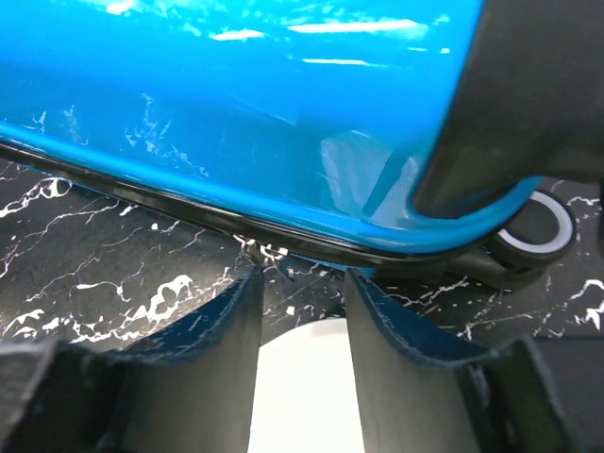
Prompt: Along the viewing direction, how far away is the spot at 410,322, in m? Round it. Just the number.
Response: 0.09

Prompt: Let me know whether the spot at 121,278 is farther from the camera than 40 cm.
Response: Nope

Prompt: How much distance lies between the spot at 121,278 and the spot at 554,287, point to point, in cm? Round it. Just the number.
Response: 33

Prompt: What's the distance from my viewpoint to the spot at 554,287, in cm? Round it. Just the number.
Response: 26

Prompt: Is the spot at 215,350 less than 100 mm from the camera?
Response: Yep

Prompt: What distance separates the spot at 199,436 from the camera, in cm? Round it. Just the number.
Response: 7

